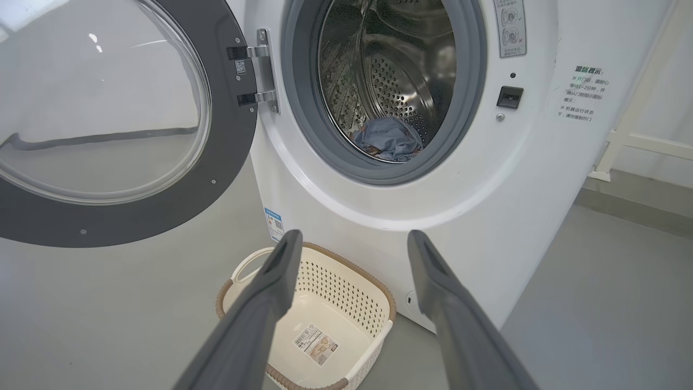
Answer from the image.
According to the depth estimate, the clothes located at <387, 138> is 22 inches from the camera.
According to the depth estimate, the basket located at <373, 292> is 18 inches from the camera.
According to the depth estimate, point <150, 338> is 20 inches from the camera.
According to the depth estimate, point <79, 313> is 22 inches from the camera.
